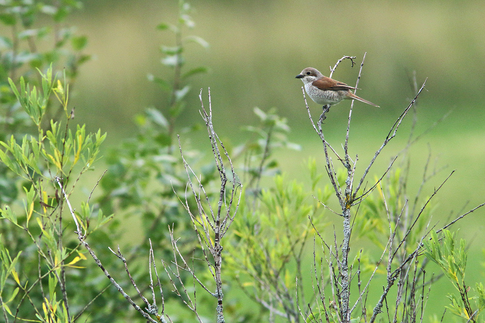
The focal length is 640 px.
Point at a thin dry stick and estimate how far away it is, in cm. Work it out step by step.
Location: (388, 139)
Edge pixels: (352, 198), (427, 78)
Apparent span = √((427 - 352)² + (198 - 78)²) = 142 px
Actual span ≈ 24.0 cm
Distance = focal length × actual span / apparent span = 640 × 24.0 / 142 = 108.2 cm
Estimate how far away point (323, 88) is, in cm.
128.4
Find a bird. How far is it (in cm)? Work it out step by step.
Location: (327, 89)
Edge pixels: (296, 76), (378, 106)
Apparent span = √((378 - 296)² + (106 - 76)²) = 87 px
Actual span ≈ 17.5 cm
Distance = focal length × actual span / apparent span = 640 × 17.5 / 87 = 128.7 cm
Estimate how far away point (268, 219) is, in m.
1.587
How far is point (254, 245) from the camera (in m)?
1.556
